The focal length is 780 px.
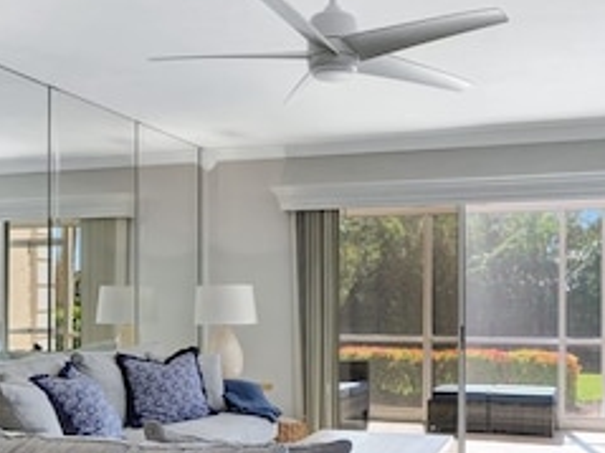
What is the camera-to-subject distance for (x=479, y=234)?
7.42m

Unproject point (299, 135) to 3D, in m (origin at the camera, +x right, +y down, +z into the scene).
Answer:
(0.00, -0.67, 6.12)

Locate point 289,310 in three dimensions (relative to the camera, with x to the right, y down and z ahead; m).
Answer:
(-0.09, 0.71, 6.44)

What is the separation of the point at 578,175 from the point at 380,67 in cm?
277

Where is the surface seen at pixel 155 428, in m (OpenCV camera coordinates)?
(-0.55, 0.78, 2.95)

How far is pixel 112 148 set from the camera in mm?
5812

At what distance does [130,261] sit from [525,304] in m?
3.70

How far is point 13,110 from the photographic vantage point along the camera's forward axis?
15.9 feet

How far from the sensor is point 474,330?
7408 millimetres

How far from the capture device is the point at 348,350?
6.95m

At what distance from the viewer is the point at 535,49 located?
159 inches

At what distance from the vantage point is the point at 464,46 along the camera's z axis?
4.02 metres

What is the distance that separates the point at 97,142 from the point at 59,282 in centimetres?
105

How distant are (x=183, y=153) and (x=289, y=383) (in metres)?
2.11

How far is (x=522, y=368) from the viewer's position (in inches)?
288

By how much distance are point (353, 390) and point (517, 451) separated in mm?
1472

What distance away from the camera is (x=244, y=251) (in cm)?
664
